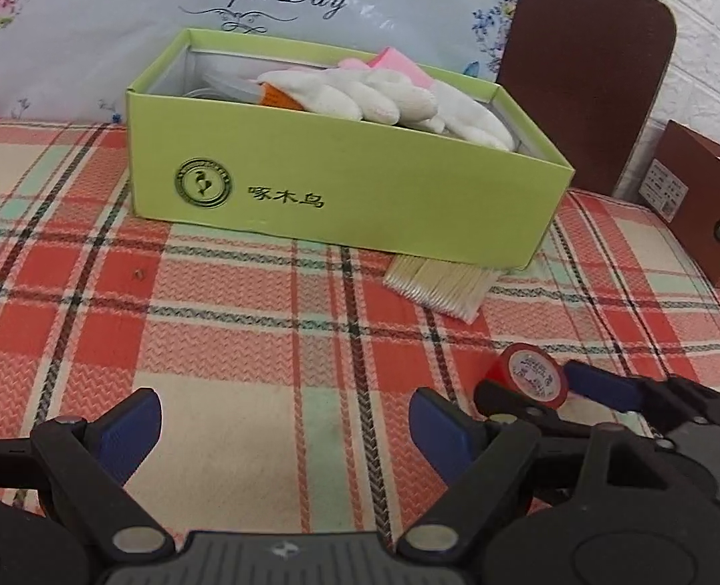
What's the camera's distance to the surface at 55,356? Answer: The surface at 55,356 sits 209 millimetres from the camera.
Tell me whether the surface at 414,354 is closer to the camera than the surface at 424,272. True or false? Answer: true
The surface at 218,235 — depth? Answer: The distance between the camera and the surface at 218,235 comes out to 302 millimetres.
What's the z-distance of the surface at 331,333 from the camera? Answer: The camera is separated from the surface at 331,333 by 268 millimetres.
